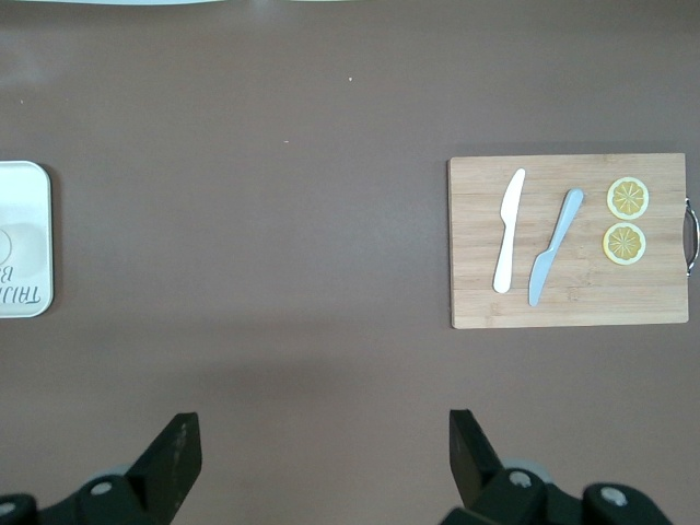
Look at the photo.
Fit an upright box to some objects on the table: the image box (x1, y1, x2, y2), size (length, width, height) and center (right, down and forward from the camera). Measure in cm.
wooden cutting board: [450, 154, 688, 328], [32.8, 23.7, 1.6], [30.4, -3.0, 58.6] cm

